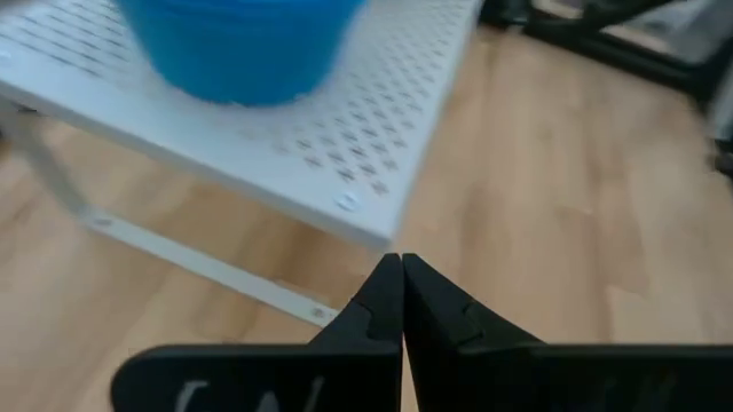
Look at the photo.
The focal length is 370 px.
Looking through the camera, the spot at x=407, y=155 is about 7.3 in away.
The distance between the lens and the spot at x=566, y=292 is 12.8 in.
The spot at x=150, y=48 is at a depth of 6.3 in.
